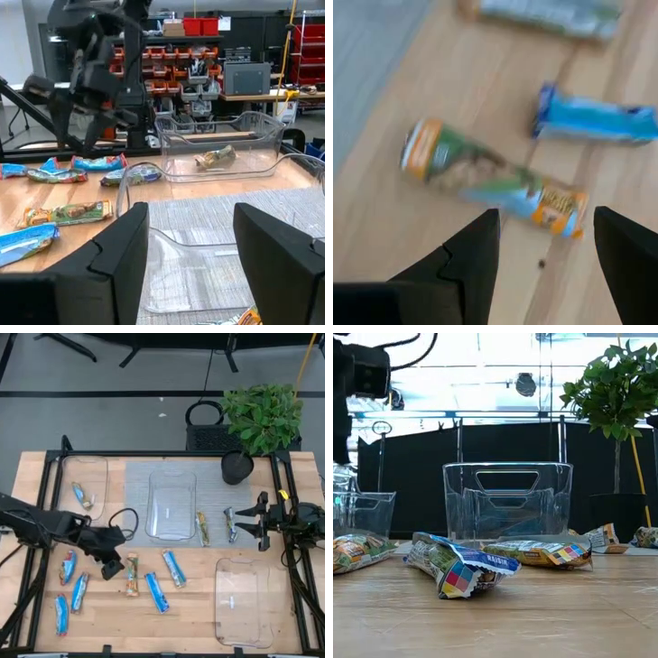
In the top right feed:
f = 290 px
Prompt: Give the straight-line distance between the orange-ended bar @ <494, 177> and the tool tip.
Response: 0.095 meters

